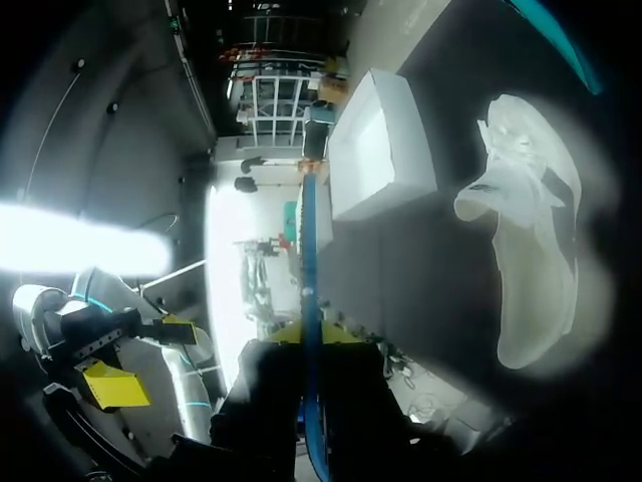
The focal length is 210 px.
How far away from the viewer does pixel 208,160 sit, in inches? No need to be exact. 173 inches
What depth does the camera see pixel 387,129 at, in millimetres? 320 millimetres
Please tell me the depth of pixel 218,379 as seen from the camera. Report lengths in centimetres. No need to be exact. 407 centimetres
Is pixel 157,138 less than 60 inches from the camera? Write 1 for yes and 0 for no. 0
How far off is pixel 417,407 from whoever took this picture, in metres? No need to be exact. 1.22 metres
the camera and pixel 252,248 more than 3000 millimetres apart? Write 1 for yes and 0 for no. 0
